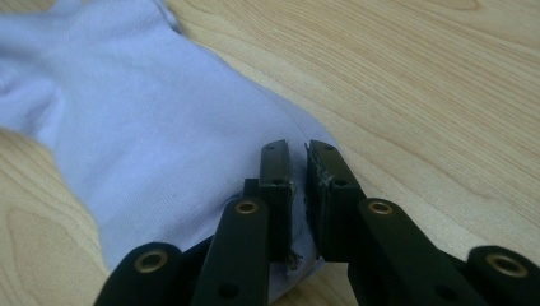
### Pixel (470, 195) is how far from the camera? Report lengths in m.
0.111 m

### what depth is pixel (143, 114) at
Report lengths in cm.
10.3 cm

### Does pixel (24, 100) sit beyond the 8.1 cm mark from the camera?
Yes

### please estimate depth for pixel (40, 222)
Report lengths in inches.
4.4 in

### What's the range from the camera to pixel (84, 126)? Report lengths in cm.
10.2 cm

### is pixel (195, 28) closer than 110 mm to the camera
No

